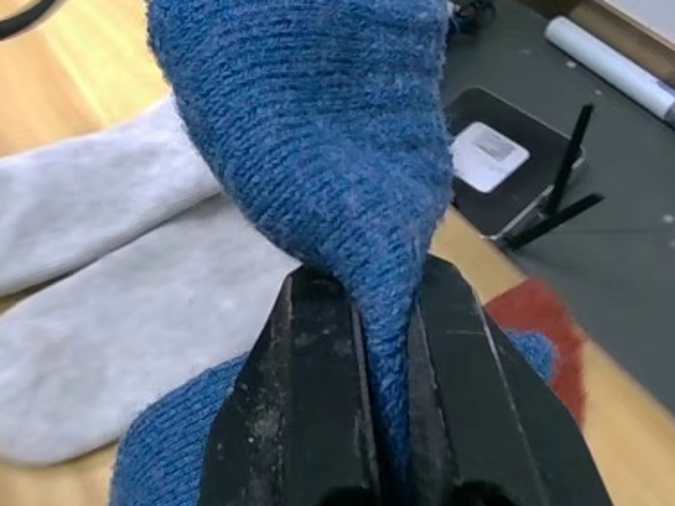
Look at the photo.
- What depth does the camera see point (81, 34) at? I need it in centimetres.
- The range from the camera to point (81, 34) is 40.5 centimetres.
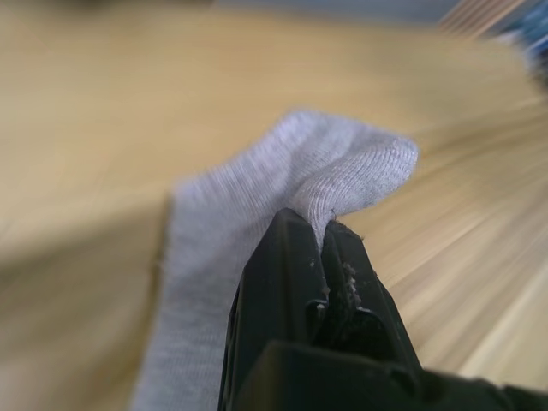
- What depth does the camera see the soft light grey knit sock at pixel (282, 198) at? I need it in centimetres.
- The range from the camera to the soft light grey knit sock at pixel (282, 198) is 10.9 centimetres.
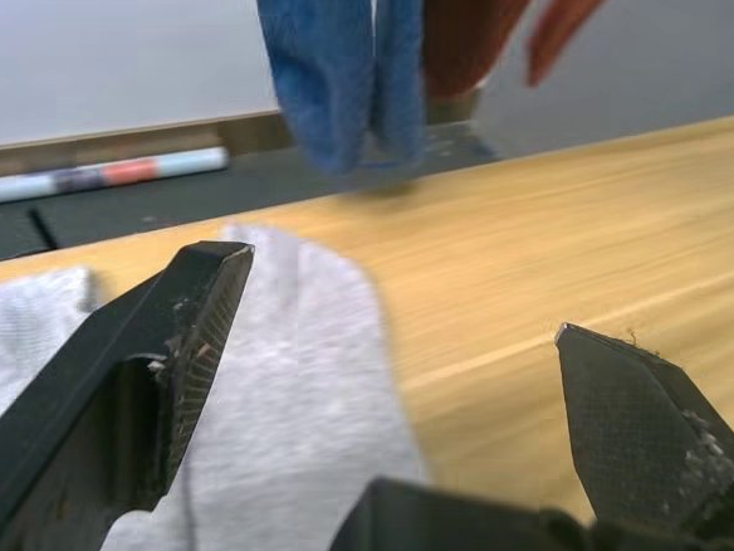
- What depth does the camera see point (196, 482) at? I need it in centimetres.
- The range from the camera to point (196, 482) is 16.2 centimetres.
